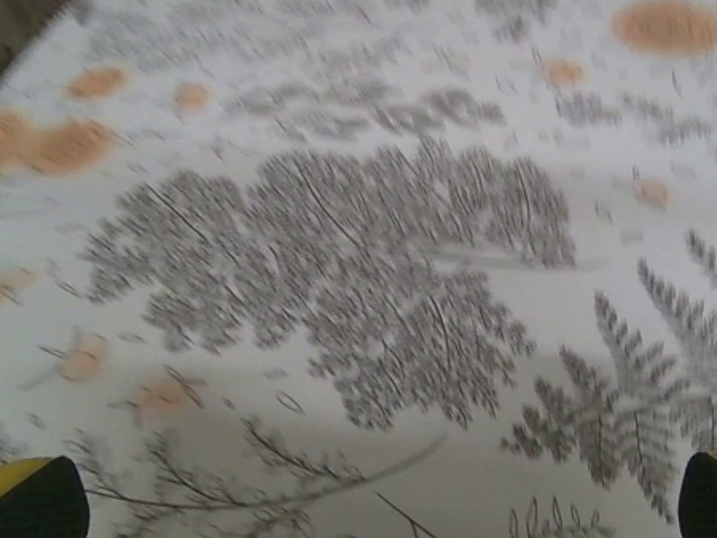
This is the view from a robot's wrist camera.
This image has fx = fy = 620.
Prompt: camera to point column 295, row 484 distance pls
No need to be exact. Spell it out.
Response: one hundred fifty-three millimetres

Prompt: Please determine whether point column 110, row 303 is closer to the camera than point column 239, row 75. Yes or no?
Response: yes

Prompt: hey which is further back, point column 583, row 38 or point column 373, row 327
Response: point column 583, row 38

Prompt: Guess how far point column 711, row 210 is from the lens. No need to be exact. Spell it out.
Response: one hundred eighty-nine millimetres

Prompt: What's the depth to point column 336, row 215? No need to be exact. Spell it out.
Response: two hundred four millimetres

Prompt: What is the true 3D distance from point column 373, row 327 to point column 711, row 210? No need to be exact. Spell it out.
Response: one hundred twelve millimetres

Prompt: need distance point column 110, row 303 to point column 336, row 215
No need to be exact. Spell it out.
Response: seventy-five millimetres

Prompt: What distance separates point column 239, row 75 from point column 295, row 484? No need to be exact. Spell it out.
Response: one hundred seventy-one millimetres

